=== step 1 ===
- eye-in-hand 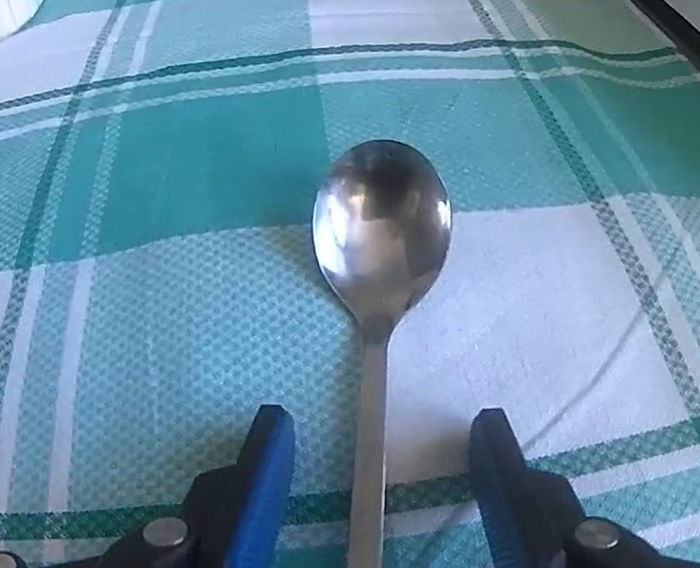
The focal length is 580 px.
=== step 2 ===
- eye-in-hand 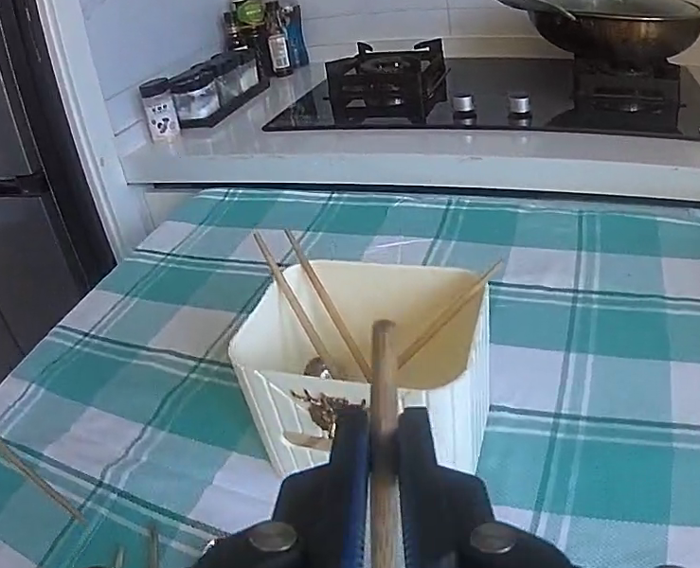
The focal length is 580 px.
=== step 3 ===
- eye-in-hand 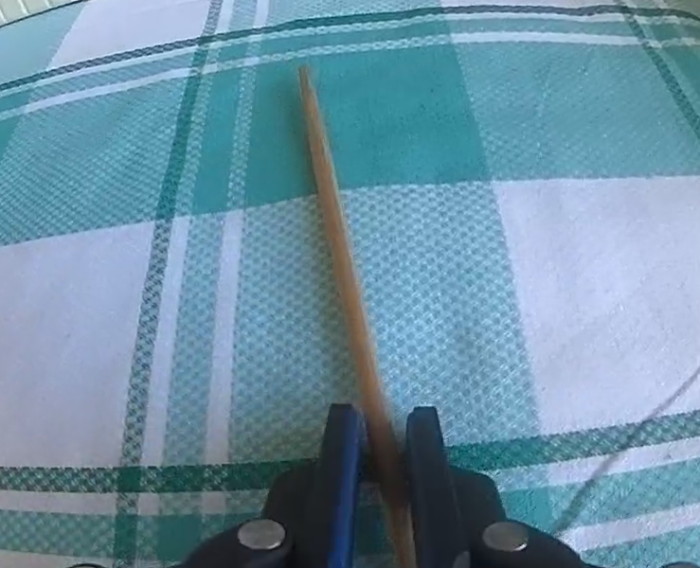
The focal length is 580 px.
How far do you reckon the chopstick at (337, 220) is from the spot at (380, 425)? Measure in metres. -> 0.060
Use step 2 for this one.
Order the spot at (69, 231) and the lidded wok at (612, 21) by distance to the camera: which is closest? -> lidded wok at (612, 21)
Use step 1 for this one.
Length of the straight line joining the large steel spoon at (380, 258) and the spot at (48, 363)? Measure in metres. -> 0.092
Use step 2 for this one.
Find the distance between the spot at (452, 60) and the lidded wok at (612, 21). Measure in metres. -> 0.471
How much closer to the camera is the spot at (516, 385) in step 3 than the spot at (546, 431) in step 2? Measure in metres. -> 0.304
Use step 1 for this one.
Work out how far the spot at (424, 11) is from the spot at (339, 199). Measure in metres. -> 0.148
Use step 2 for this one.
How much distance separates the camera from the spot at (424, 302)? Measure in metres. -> 0.433
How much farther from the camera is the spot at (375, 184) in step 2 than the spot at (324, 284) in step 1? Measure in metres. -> 0.677
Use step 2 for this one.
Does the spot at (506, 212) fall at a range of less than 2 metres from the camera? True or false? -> True
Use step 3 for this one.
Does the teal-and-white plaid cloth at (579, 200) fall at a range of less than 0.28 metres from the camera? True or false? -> True
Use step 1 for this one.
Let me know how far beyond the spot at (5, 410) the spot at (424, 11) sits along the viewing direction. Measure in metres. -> 0.118
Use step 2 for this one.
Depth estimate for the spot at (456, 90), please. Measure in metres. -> 0.989
